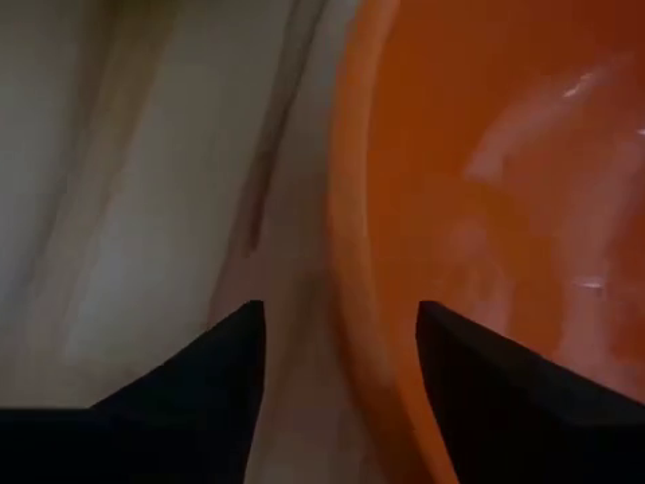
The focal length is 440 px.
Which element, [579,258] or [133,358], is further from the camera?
[579,258]

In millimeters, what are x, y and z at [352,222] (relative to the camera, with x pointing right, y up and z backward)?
(7, 4, -101)

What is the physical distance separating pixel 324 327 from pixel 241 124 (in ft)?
0.286

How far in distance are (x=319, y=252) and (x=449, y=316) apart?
84 mm

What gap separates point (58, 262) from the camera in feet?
0.446

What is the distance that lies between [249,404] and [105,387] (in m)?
0.075

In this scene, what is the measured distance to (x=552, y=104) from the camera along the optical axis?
187 mm

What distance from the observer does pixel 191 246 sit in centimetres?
15.5

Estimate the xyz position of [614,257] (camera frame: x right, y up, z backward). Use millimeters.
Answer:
(126, -7, -196)

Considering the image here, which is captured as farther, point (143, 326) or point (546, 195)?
point (546, 195)

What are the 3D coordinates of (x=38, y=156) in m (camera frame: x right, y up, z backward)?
(-0.096, 0.029, -0.140)

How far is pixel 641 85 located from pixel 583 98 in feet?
0.085

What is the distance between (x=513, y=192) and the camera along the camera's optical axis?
7.42 inches

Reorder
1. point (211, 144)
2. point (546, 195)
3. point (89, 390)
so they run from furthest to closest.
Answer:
point (546, 195) > point (211, 144) > point (89, 390)

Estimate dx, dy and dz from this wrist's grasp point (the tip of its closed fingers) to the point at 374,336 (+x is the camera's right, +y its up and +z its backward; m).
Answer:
(0.007, -0.001, 0.016)

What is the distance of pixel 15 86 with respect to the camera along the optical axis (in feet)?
0.466

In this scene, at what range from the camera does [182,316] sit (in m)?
0.148

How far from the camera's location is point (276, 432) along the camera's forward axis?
15.3 centimetres

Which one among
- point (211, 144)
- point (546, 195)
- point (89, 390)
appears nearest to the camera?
point (89, 390)

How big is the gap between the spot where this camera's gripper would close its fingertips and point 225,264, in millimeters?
64

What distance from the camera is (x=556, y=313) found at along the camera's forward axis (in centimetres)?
18.3

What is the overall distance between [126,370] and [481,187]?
15.1 centimetres

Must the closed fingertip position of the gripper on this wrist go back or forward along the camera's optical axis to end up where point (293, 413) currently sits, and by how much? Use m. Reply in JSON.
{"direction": "forward", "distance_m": 0.047}

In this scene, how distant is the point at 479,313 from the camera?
0.557ft

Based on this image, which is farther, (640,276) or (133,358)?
(640,276)

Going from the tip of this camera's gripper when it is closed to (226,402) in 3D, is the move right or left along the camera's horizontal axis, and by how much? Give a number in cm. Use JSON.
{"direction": "left", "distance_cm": 1.9}

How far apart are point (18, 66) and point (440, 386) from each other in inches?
6.58
